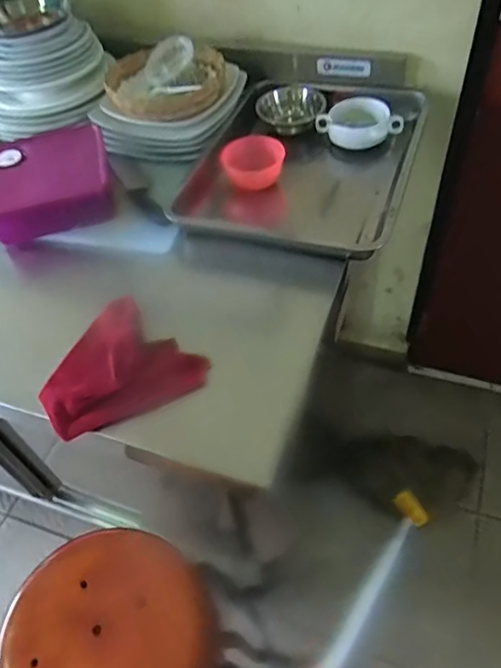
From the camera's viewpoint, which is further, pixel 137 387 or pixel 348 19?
pixel 348 19

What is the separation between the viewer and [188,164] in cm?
89.5

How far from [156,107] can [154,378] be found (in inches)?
20.45

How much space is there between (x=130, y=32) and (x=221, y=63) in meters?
0.279

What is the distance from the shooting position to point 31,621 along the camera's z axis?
2.110 feet

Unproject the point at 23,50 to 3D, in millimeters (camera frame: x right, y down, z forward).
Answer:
(-418, -521, 959)

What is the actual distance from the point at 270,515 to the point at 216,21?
1.078 meters

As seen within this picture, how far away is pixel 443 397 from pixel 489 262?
71.9 centimetres

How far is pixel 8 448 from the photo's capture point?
1.016m

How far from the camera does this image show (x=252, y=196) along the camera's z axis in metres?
0.867

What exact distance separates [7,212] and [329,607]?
1075 mm

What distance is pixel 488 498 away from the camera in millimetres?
1618

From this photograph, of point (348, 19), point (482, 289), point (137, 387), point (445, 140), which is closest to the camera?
point (137, 387)

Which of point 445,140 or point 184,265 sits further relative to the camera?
point 445,140

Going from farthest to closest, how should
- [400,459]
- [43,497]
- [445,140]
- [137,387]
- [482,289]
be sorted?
[482,289], [400,459], [43,497], [445,140], [137,387]

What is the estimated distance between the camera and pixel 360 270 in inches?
51.83

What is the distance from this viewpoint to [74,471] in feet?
4.147

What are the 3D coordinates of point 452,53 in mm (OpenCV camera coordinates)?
(351, -489, 908)

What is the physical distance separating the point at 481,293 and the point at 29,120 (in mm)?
1754

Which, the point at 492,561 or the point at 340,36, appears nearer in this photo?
the point at 340,36

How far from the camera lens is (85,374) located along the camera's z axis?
0.631 metres

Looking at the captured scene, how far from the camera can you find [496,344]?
7.144 feet

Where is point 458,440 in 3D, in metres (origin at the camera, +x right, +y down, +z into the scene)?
(0.645, 0.331, 1.614)
